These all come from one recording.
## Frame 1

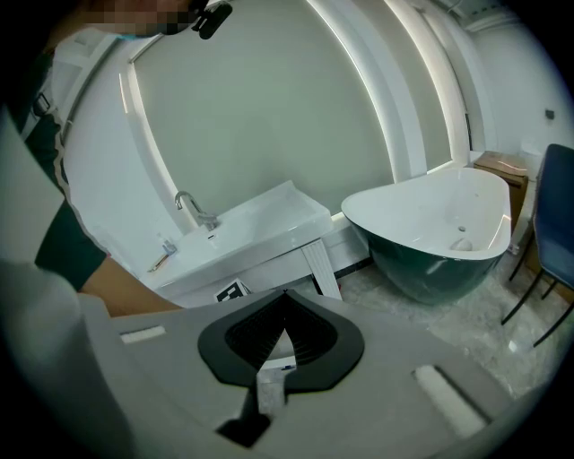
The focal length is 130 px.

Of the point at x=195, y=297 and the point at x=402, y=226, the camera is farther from the point at x=402, y=226.
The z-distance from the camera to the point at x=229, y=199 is 865 millimetres.
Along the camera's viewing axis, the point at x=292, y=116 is 701 millimetres out.
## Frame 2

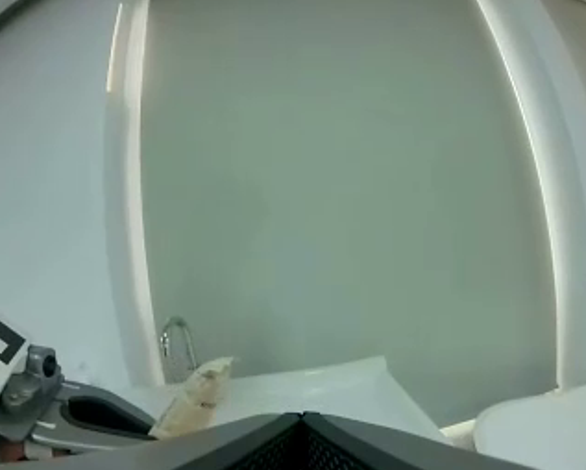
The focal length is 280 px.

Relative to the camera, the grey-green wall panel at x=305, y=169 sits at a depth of 938 millimetres.
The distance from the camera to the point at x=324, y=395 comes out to 650 millimetres.
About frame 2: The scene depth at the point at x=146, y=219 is 947 millimetres.
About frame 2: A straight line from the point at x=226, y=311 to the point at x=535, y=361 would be 1200 millimetres long.
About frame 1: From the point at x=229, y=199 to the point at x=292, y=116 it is 669 millimetres.
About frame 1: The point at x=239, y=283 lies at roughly 258 millimetres from the camera.
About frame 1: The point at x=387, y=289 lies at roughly 728 millimetres from the camera.
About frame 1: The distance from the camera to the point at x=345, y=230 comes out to 788 millimetres.
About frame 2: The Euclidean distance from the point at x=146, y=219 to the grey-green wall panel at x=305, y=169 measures 581 millimetres.
